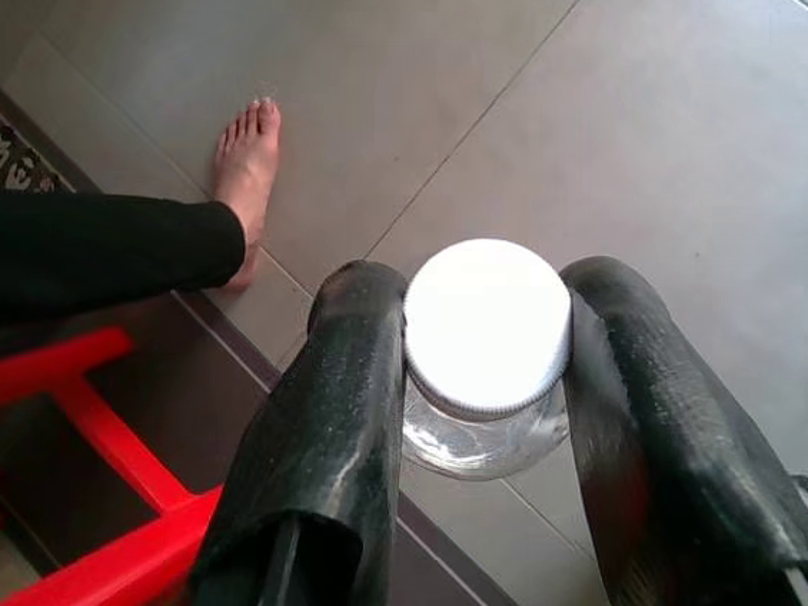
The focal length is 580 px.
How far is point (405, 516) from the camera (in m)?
0.679
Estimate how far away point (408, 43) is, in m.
0.688
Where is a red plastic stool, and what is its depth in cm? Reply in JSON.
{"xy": [135, 552], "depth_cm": 53.2}
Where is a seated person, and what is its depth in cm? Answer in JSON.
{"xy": [246, 177], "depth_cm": 69.5}
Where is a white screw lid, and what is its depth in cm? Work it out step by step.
Location: (488, 326)
Edge pixels: (487, 239), (487, 418)
Size in the image = 418 - 239 = 179 px
Real size ≈ 2.8 cm
Distance from the camera = focal length · real size / size in the image = 580 · 2.8 / 179 = 9.1 cm
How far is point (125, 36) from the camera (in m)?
0.842
